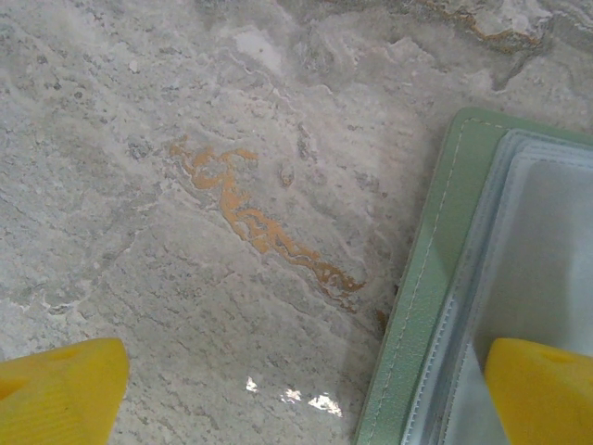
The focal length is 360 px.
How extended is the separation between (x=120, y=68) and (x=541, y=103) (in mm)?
124

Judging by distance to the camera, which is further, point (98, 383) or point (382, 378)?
point (382, 378)

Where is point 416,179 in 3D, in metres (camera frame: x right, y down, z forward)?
(0.032, -0.012, 0.102)

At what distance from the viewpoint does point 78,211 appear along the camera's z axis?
117 mm

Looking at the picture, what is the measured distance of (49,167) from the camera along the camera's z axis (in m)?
0.119

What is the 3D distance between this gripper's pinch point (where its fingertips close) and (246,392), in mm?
31

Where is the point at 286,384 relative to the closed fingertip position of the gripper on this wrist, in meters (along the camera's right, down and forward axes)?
(-0.006, 0.014, 0.016)

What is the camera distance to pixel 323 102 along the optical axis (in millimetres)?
105

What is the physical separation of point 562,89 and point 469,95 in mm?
24

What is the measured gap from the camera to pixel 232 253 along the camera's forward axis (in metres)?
0.110

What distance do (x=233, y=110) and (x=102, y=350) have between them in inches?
2.87

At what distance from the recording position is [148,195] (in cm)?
11.4

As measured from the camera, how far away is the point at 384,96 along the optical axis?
0.103 meters

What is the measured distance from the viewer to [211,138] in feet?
0.362

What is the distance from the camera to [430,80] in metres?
0.101

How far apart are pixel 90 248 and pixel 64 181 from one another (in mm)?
24

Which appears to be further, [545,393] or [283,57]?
[283,57]

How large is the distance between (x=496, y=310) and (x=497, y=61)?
6.7 cm

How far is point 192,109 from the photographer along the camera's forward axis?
0.111 m

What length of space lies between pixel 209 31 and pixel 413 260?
0.090 m

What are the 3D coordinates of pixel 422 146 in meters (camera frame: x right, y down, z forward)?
(0.034, -0.022, 0.101)

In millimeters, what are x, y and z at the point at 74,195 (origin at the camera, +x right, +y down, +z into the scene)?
(-74, -9, 118)

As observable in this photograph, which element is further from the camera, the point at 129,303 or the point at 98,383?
the point at 129,303

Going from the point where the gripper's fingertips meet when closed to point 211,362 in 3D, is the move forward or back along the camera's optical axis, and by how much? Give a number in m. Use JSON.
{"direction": "forward", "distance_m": 0.020}

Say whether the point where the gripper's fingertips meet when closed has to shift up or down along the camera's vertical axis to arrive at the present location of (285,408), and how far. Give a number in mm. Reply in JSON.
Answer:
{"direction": "down", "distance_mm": 21}
